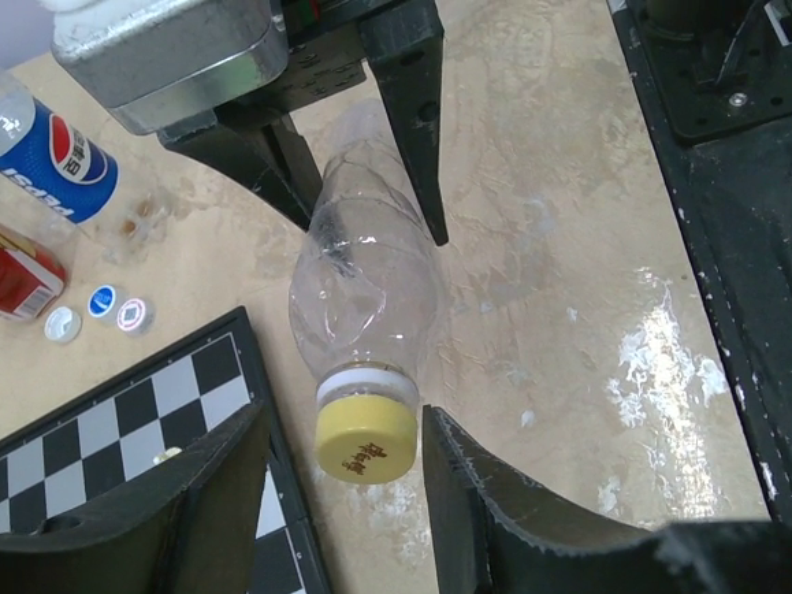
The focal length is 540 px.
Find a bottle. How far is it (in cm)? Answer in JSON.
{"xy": [365, 294], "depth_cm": 16.9}
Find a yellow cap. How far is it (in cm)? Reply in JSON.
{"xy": [365, 431], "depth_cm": 14.3}
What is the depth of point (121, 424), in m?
0.39
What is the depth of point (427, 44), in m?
0.15
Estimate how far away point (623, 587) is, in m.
0.04
